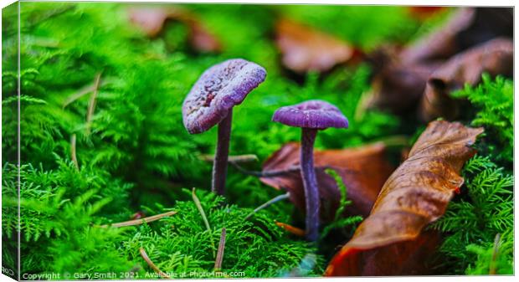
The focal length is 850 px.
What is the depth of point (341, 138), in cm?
35.0
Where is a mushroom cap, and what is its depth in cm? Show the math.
Pixel: (219, 93)
Endpoints: (184, 123), (254, 63)
Apparent span = √((254 − 184)² + (123 − 63)²) = 92 px
Physical span ≈ 2.9 cm
Distance from the camera = focal length × physical span / apparent span = 850 × 2.9 / 92 = 26.8 cm
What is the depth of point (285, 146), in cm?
31.7
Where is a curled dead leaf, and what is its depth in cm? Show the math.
Pixel: (409, 206)
Endpoints: (359, 274), (465, 127)
Apparent span = √((465 − 359)² + (274 − 127)²) = 181 px
Physical span ≈ 5.7 cm
Distance from the camera = focal length × physical span / apparent span = 850 × 5.7 / 181 = 26.8 cm
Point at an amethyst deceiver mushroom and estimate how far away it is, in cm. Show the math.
Pixel: (310, 126)
Endpoints: (310, 101), (310, 240)
Apparent span = 240 − 101 = 139 px
Physical span ≈ 4.5 cm
Distance from the camera = focal length × physical span / apparent span = 850 × 4.5 / 139 = 27.5 cm
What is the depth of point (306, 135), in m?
0.281
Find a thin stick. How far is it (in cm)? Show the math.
Pixel: (140, 220)
Endpoints: (99, 226), (176, 212)
Apparent span = √((176 − 99)² + (226 − 212)²) = 78 px
Physical span ≈ 2.6 cm
Distance from the camera = focal length × physical span / apparent span = 850 × 2.6 / 78 = 28.3 cm
